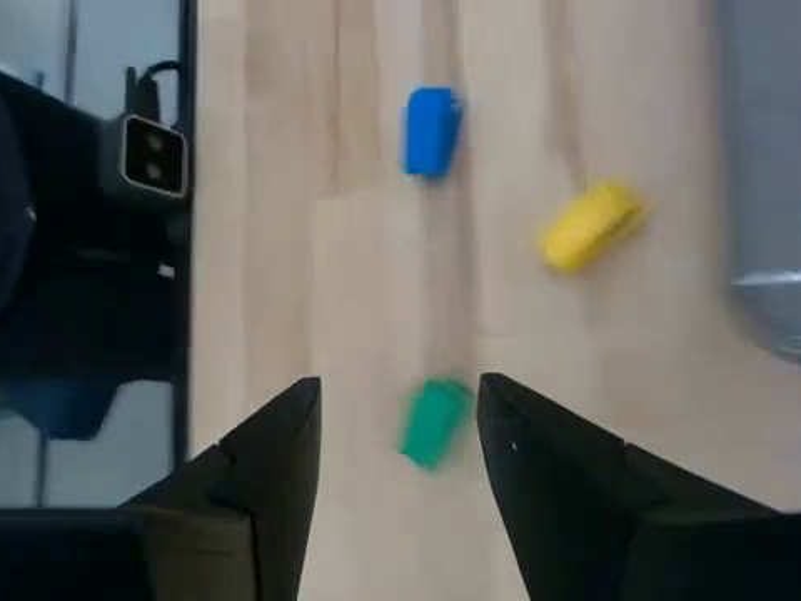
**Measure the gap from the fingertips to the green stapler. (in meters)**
About 0.120 m straight-line.

